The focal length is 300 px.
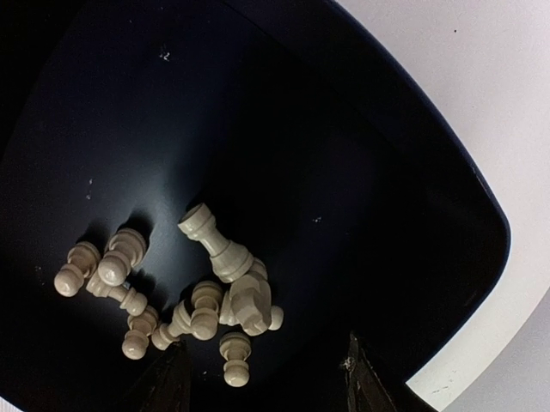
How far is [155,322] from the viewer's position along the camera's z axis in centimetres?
12.4

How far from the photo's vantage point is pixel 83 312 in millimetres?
125

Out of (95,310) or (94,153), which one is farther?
(95,310)

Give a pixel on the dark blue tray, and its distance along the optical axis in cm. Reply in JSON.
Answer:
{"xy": [302, 130], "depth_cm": 11.4}

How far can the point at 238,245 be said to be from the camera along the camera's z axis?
11.8 centimetres

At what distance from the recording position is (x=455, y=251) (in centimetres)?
9.7

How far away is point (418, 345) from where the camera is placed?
3.54 inches

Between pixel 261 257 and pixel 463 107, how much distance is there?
12.5 cm

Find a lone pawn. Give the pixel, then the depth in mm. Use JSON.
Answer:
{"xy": [234, 357], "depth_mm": 128}

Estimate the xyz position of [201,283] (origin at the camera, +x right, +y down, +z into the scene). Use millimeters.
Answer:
(-30, 34, 126)

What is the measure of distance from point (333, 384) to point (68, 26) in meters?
0.188

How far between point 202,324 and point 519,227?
206 millimetres

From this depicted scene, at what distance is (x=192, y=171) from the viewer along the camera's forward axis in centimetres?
11.3

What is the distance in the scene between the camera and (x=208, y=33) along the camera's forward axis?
98mm

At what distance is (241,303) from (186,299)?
0.038m

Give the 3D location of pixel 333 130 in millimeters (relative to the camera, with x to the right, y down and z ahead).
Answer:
(26, -31, 115)

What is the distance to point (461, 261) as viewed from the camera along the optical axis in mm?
93
